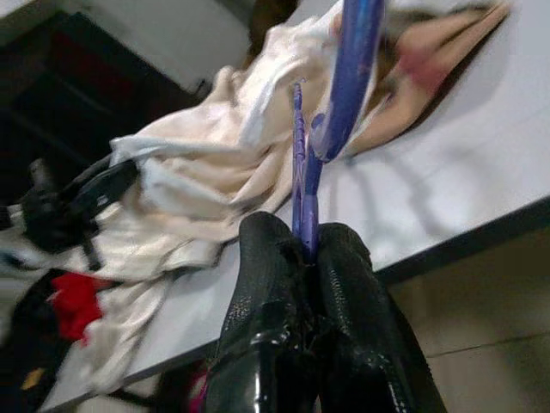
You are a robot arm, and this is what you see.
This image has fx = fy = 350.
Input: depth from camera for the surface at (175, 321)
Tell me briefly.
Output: That's 14.3 in.
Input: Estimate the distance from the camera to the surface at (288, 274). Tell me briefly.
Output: The surface at (288, 274) sits about 2.6 in away.
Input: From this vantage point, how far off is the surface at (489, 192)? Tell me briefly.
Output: Estimated at 5.9 in.
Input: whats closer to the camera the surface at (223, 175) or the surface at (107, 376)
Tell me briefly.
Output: The surface at (223, 175) sits closer.
